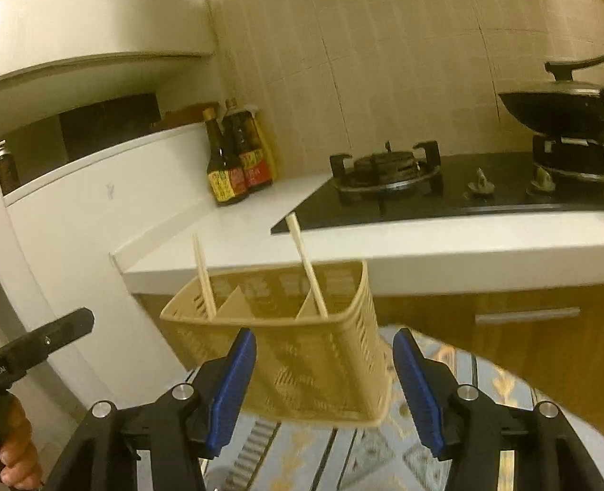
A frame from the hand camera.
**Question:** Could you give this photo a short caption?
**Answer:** A gripper reaches toward a yellow plastic basket in a home kitchen.

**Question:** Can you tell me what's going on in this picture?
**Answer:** In a kitchen with a gas stove and white counter, an open gripper faces a yellow divided basket with light-coloured sticks standing in it, on a patterned surface.

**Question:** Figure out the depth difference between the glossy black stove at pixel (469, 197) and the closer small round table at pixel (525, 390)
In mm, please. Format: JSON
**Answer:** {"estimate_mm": 165}

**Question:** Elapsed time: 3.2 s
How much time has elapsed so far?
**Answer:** The elapsed time is 3.2 s.

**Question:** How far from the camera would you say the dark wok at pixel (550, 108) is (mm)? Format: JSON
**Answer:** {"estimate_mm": 321}

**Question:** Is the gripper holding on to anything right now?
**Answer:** No, its blue-padded fingers are open and nothing is held between them.

